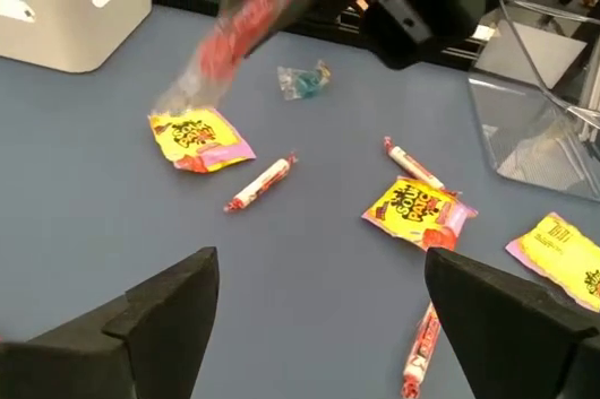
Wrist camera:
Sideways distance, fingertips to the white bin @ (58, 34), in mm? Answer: left by 226 mm
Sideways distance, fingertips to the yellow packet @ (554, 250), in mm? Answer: right by 215 mm
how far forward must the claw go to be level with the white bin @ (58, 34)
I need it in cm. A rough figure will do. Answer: 27 cm
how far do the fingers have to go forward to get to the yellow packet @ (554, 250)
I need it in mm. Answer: 183 mm
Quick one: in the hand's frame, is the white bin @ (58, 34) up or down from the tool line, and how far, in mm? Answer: up by 91 mm
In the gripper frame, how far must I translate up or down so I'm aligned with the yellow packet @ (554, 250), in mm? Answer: down by 85 mm
